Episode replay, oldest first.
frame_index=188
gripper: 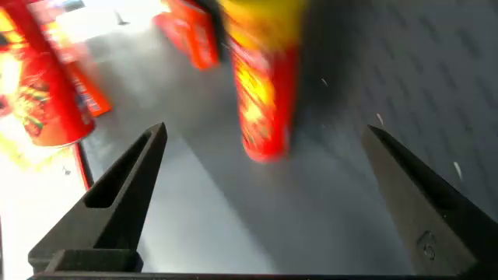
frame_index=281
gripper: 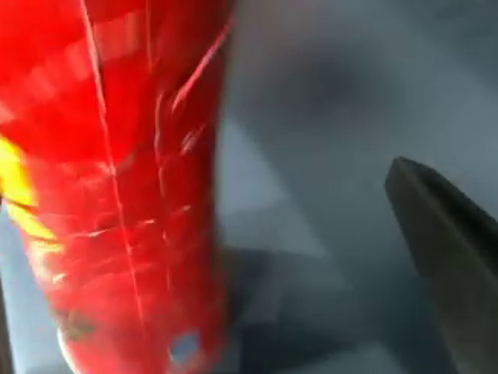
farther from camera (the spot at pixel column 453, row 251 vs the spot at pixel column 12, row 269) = The spot at pixel column 12, row 269
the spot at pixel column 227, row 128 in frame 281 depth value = 0.288 m
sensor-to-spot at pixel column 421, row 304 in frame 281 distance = 0.231 m
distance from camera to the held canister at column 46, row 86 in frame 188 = 0.248 m
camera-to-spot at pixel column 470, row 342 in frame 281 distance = 0.099 m
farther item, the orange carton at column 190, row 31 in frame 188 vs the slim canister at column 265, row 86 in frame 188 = The orange carton
